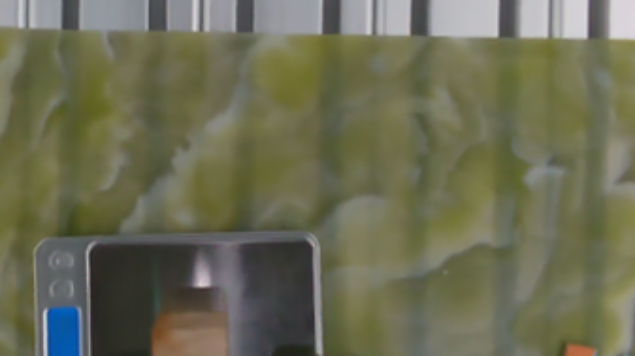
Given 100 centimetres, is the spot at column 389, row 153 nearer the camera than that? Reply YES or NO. YES
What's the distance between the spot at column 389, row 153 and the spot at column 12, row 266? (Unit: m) 0.181 metres
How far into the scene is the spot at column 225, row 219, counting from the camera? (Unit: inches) 15.4 inches
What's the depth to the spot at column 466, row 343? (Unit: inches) 16.0 inches
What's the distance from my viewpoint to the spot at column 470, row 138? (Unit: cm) 40.2 centimetres
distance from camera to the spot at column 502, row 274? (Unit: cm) 40.7 centimetres
